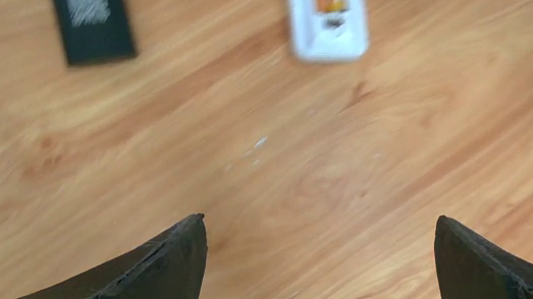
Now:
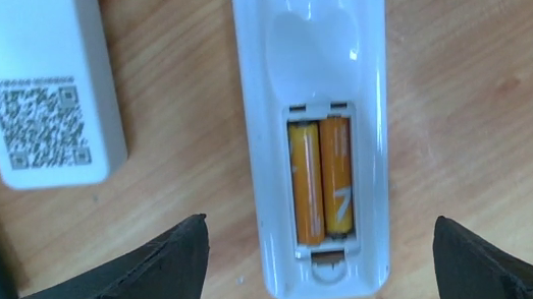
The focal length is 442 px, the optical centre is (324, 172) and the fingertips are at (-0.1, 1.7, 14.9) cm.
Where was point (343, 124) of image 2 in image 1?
out of view
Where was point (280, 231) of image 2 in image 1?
[305, 5]
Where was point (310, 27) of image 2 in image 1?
out of view
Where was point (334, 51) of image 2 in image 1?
out of view
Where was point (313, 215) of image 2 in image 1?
out of view
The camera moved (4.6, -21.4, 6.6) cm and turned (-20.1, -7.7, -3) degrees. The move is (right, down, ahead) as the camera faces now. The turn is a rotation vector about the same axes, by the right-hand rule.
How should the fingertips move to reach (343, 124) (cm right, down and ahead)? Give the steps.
Same point in image 1: out of view, so can't triangulate
Estimated depth ≈ 14.7 cm
Right of the camera = (x − centre x) × depth ÷ focal length = (343 − 324) × 14.7 ÷ 442 = 0.6 cm
Down from the camera = (y − centre y) × depth ÷ focal length = (124 − 172) × 14.7 ÷ 442 = -1.6 cm
Offset = (right, down, depth) − fingertips = (0.6, -1.6, 14.7) − (-0.1, 1.7, 14.9) = (0.7, -3.3, -0.2) cm
Between the fingers? no
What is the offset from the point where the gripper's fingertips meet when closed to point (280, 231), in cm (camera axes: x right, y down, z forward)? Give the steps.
Same point in image 1: (305, 5)
Lens distortion: small
Without the rotation = (305, 5) rotated by (20.1, 7.7, 3) degrees = (383, -211)
Shift in y = -211 − 231 = -442 px
Pixels from centre = -211 − 172 = -383 px
Depth = (focal length × move down − pixels from centre × move ahead) ÷ shift = (442 × (-21.4) − (-383) × 6.6) ÷ (-442) = (-9458.8 − (-2527.8)) ÷ (-442) = -6931 ÷ (-442) = 15.7 cm
Right of the camera = (x − centre x) × depth ÷ focal length = (280 − 324) × 15.7 ÷ 442 = -1.6 cm
Down from the camera = (y − centre y) × depth ÷ focal length = (231 − 172) × 15.7 ÷ 442 = 2.1 cm
Offset = (right, down, depth) − fingertips = (-1.6, 2.1, 15.7) − (-0.1, 1.7, 14.9) = (-1.5, 0.4, 0.8) cm
Between the fingers? yes
